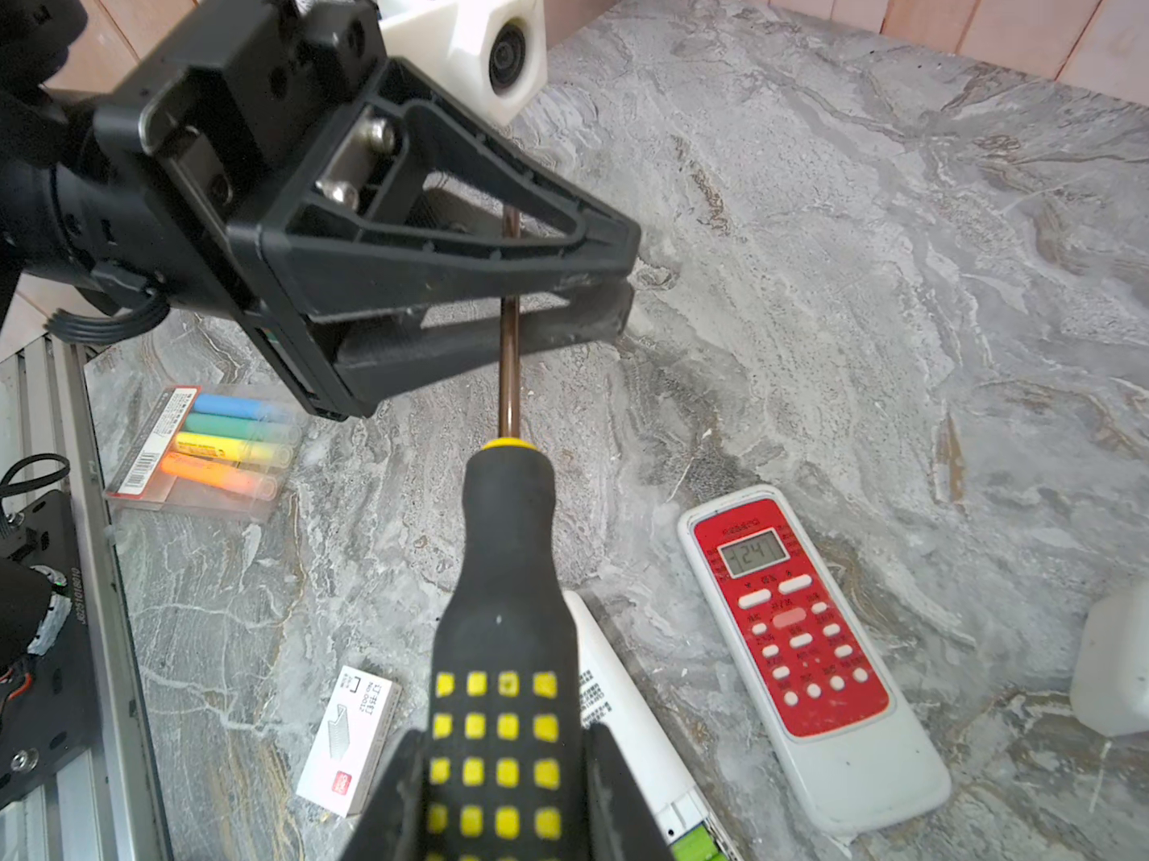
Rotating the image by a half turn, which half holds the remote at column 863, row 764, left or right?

left

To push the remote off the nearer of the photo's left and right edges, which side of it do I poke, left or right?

left

